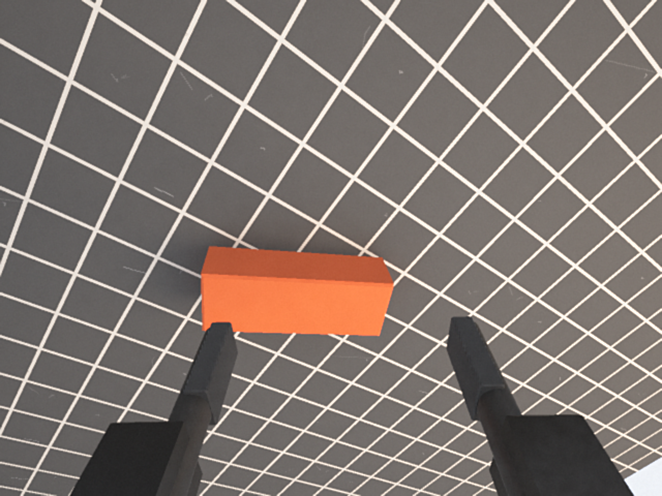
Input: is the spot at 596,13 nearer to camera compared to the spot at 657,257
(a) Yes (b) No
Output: a
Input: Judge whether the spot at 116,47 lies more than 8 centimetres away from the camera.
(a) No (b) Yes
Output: b
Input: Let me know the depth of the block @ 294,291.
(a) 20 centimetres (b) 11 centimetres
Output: a
